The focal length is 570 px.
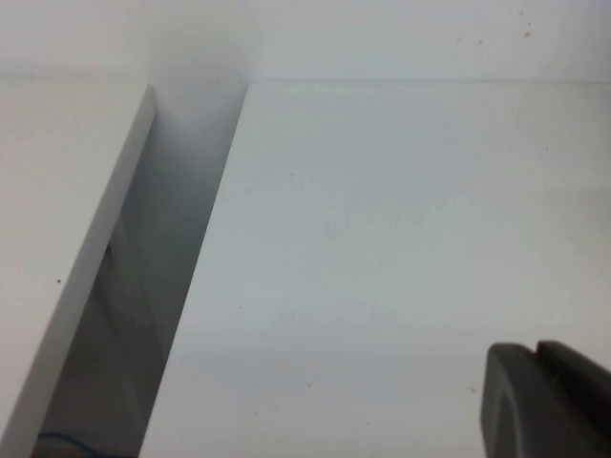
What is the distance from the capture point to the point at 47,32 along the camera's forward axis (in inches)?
22.74

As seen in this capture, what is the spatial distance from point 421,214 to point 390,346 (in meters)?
0.13

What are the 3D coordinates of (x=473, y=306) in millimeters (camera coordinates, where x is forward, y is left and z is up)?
(348, -103, -42)

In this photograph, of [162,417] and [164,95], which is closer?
[162,417]

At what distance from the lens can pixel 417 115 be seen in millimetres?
540

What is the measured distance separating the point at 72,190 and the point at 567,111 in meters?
0.45

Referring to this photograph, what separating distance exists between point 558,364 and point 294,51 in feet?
1.73

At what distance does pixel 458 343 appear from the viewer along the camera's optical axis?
32.5 centimetres

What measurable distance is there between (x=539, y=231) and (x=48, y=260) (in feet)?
1.10

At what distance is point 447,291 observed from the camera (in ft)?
1.17

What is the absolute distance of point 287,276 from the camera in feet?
1.21

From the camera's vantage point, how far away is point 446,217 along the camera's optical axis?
41.8 centimetres

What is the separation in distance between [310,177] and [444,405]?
22.2cm

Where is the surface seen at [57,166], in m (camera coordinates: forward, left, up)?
(0.478, 0.201, 0.058)

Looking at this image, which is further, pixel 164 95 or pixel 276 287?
pixel 164 95

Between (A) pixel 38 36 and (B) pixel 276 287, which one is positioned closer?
(B) pixel 276 287

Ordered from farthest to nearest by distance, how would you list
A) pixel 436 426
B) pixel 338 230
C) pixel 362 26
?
pixel 362 26, pixel 338 230, pixel 436 426

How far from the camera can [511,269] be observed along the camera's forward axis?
37.4 centimetres

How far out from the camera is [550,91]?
57.9cm

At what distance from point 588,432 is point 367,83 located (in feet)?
1.81

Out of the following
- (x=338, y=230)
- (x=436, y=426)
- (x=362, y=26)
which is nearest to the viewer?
(x=436, y=426)

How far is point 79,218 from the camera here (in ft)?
1.40

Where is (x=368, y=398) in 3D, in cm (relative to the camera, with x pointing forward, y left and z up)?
(29.7, -3.4, -8.3)
